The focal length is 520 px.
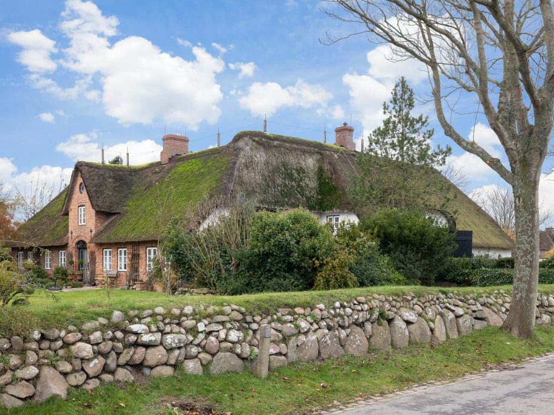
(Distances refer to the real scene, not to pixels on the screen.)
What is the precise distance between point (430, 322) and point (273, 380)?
4664 mm

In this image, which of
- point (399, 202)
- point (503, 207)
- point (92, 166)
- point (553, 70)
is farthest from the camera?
point (503, 207)

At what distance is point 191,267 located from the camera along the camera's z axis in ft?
54.4

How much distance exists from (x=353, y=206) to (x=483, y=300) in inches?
439

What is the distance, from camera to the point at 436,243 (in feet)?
54.9

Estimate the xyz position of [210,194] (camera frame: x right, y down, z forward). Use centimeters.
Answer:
(-279, -56, 2184)

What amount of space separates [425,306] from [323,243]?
3.08 metres

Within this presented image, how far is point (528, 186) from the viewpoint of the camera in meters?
12.2

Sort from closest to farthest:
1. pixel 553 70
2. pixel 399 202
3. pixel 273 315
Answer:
pixel 273 315
pixel 553 70
pixel 399 202

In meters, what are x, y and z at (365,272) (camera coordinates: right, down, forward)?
(2.34, 1.73, 13.87)

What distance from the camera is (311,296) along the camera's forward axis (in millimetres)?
9506

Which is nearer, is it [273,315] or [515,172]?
[273,315]

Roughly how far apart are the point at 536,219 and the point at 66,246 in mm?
25090

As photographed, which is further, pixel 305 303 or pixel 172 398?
pixel 305 303

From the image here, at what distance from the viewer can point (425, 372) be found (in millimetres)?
9389

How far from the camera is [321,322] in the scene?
30.2 feet

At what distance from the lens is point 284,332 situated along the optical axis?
28.3ft

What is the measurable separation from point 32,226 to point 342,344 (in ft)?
99.2

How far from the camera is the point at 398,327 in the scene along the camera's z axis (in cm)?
1041

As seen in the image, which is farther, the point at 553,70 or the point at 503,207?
the point at 503,207

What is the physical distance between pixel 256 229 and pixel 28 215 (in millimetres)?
35703

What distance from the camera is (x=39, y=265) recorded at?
103 feet

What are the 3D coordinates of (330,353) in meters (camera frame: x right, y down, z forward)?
(0.93, 2.55, 9.10)
